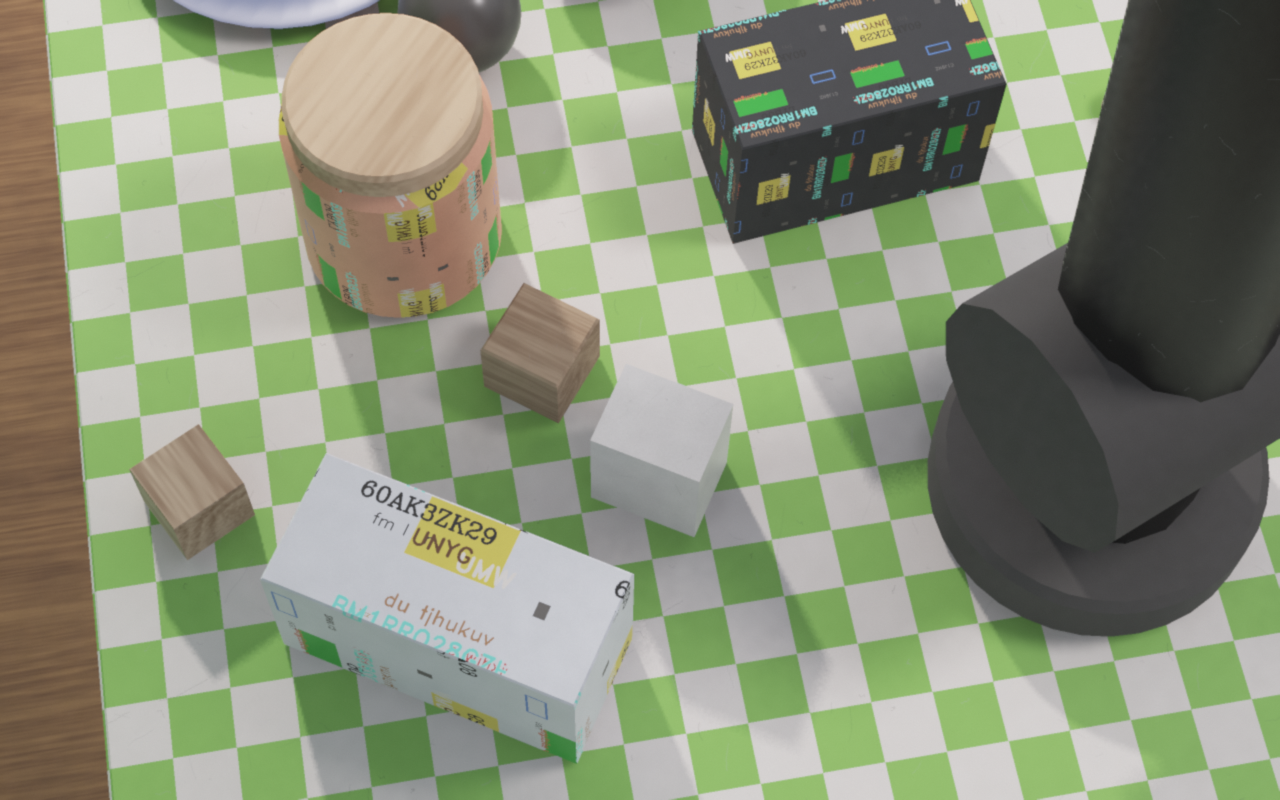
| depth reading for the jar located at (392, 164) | 92.2 cm |
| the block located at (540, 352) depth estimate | 97.6 cm |
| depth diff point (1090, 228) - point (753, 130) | -18.8 cm |
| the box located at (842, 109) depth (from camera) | 97.8 cm |
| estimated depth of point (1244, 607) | 97.1 cm |
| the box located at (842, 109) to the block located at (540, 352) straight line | 16.4 cm |
